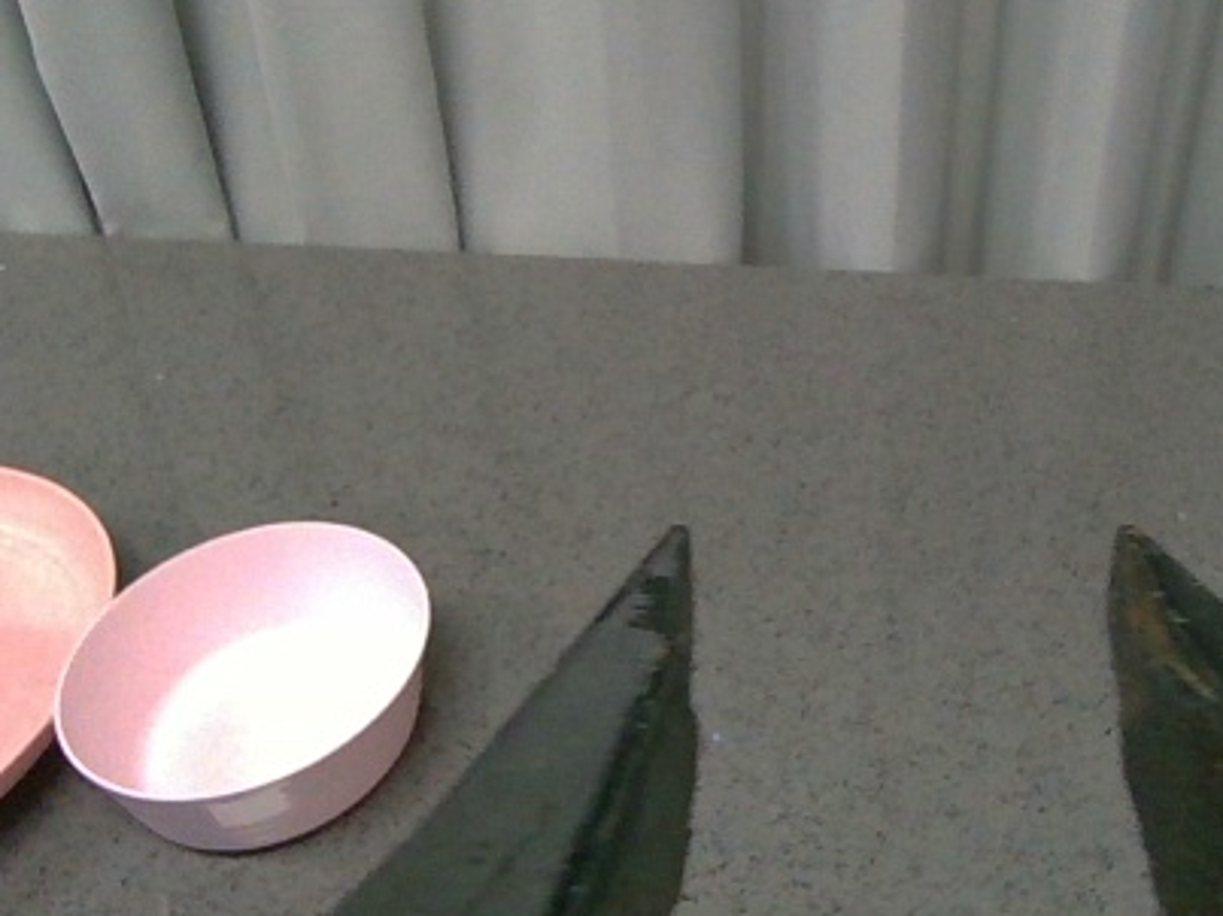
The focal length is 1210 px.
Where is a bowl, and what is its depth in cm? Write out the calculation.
Pixel: (241, 696)
Endpoints: (144, 819), (369, 533)
Size in the image = sqrt((369 - 144)^2 + (819 - 533)^2) = 364 px
Physical size ≈ 12.3 cm
Distance = focal length * physical size / size in the image = 1210 * 12.3 / 364 = 40.9 cm
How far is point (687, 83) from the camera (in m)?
0.690
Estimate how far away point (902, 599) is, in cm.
49.8
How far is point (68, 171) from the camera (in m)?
0.746
